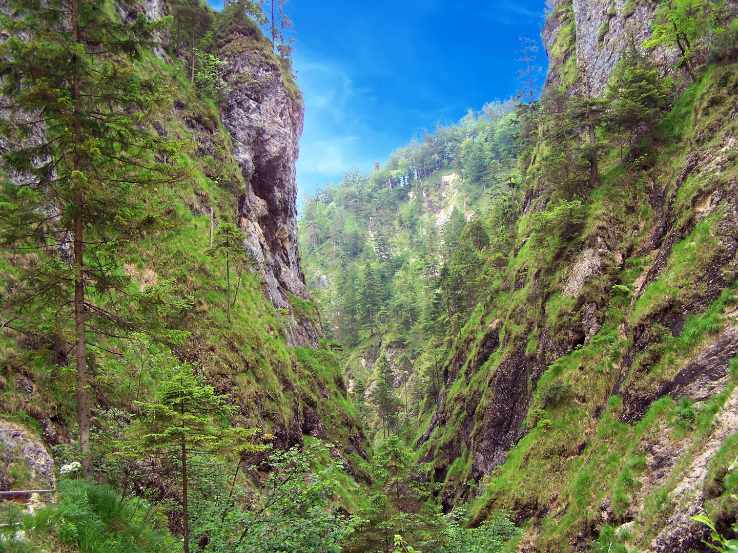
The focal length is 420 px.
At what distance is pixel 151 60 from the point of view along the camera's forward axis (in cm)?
2805

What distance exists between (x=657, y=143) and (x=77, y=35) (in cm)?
2534

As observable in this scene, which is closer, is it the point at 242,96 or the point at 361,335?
the point at 242,96

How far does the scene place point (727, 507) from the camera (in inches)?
308

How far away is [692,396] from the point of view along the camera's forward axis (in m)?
12.2

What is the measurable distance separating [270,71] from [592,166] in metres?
29.4

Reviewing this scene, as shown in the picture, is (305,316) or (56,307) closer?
(56,307)

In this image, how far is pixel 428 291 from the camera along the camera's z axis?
209 ft

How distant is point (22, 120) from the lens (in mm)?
11773

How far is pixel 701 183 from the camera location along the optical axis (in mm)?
16516

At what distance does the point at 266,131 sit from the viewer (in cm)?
3703

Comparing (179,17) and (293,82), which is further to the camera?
(293,82)

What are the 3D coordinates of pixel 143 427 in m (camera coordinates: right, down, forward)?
(-3.96, 2.67, 7.34)

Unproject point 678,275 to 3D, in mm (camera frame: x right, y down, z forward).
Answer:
(11357, -47, 15281)

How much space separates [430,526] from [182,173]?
11392 millimetres

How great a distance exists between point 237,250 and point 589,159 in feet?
67.4

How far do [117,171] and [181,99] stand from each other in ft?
79.1

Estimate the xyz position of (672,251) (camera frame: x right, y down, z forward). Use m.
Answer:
(12.11, -0.99, 16.66)

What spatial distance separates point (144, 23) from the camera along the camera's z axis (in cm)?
936

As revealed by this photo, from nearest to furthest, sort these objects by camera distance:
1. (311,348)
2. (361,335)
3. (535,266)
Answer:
(535,266) < (311,348) < (361,335)

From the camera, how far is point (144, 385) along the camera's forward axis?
10.3 m

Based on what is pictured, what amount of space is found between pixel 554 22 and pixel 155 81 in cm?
5779

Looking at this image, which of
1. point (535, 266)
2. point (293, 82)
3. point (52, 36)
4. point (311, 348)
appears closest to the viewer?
point (52, 36)
